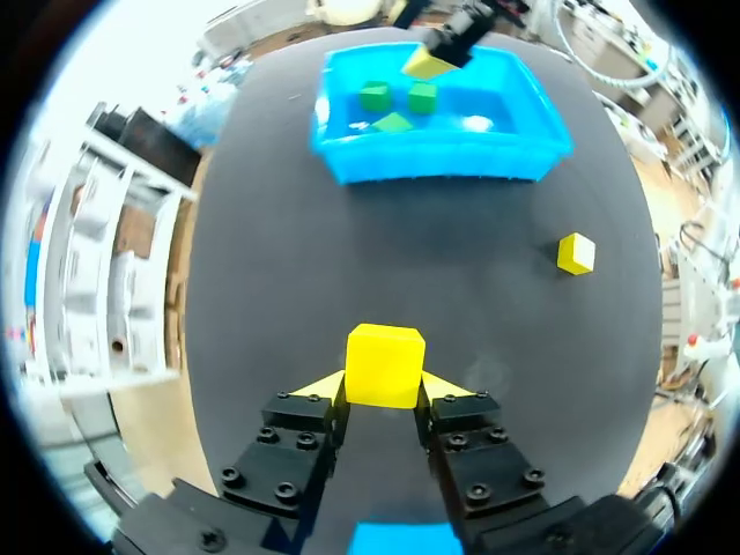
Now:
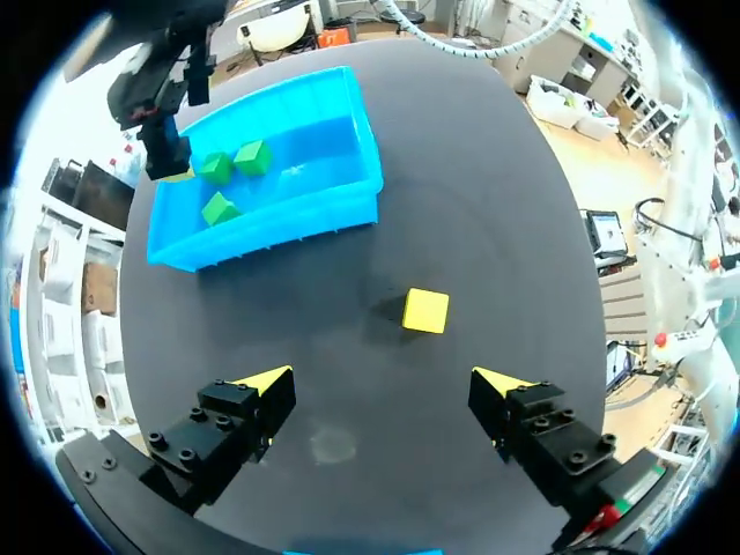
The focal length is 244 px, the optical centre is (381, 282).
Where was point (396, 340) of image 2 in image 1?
[551, 277]
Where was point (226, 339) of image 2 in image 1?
[382, 257]
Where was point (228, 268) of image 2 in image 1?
[389, 187]
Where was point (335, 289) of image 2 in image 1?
[508, 225]
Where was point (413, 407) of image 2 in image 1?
[556, 340]
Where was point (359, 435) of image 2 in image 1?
[511, 367]
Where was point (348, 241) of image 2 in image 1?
[516, 189]
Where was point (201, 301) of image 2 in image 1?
[349, 214]
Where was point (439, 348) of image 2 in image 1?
[577, 290]
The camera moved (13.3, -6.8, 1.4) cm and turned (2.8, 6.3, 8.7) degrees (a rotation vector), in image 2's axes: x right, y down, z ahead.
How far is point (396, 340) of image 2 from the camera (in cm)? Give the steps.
Same point in image 1: (551, 277)
Lens distortion: too large to triangulate
Estimated depth: about 20.5 cm
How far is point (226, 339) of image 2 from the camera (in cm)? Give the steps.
Same point in image 1: (382, 257)
Lens distortion: too large to triangulate
Estimated depth: about 20.8 cm
